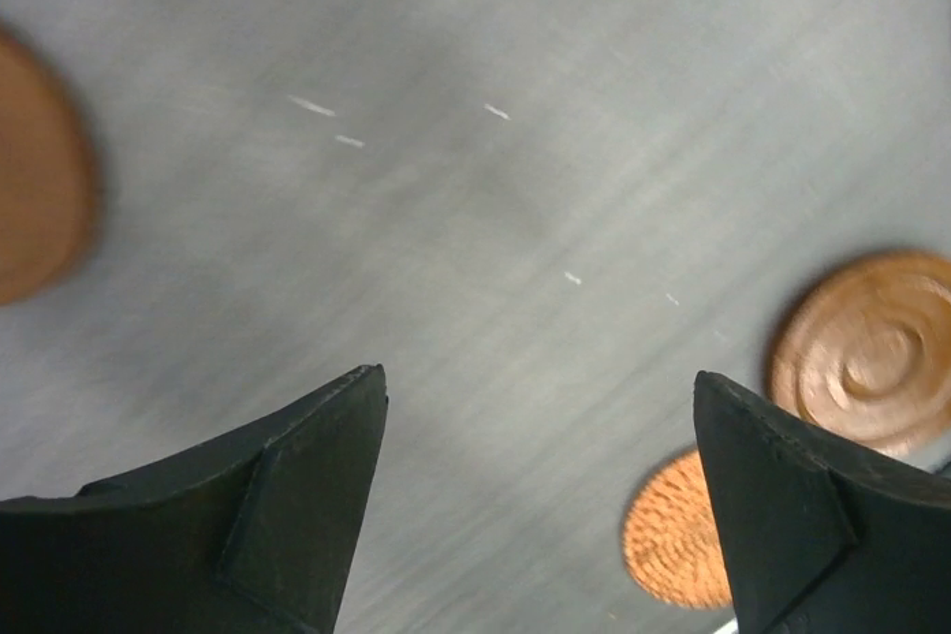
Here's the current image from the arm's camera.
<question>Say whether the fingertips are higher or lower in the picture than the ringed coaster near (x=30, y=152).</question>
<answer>lower</answer>
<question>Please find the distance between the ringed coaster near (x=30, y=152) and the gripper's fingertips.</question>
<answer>about 19.4 cm</answer>
